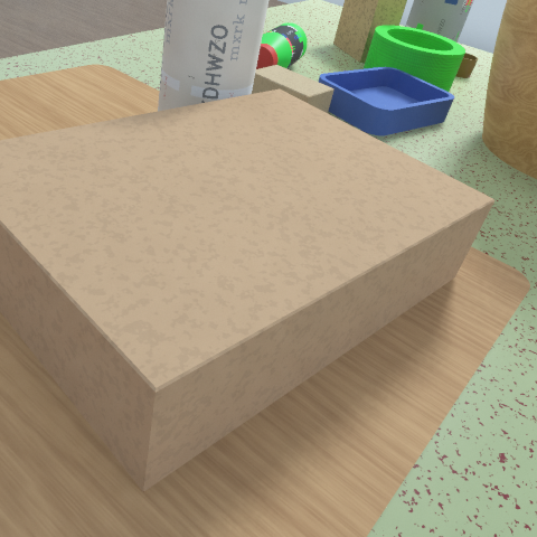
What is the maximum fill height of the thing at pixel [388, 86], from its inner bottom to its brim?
~2cm.
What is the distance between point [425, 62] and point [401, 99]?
~5cm.
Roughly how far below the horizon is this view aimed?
~36°.
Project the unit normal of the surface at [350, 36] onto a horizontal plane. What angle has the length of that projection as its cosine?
~0°.
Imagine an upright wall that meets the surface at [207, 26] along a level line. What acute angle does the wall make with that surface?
~0°.
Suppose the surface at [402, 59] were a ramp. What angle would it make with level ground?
~90°.
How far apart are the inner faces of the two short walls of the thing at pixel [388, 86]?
~11cm.
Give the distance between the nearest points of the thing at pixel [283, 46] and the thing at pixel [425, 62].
~8cm.
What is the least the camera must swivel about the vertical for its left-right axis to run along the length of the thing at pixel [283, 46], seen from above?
~70°.
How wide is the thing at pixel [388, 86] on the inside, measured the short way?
~8cm.
